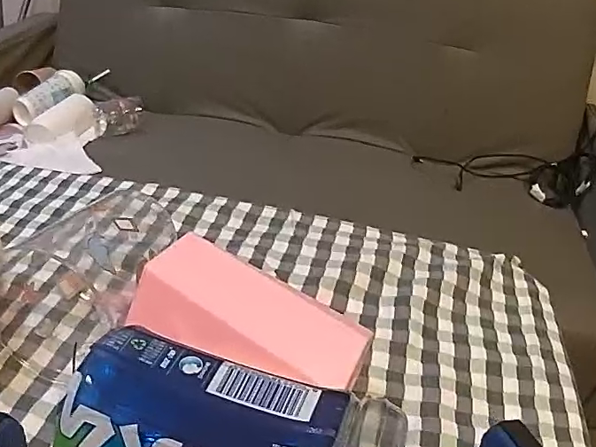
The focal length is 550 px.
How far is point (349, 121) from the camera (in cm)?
104.1
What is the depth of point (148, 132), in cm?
100.7
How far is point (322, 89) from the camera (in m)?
1.033
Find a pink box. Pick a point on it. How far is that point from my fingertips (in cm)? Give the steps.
Where the fingertips would meet: pixel (258, 412), depth: about 12.9 cm
Pink box: pixel (198, 295), depth: about 22.3 cm
Forward = object depth - fingertip depth = 22.3 - 12.9 = 9.4 cm
Right of the fingertips: about -2.4 cm
Down from the fingertips: about -2.2 cm
Distance = sqrt(forward^2 + right^2 + down^2) = sqrt(9.4^2 + (-2.4)^2 + (-2.2)^2) = 9.9 cm
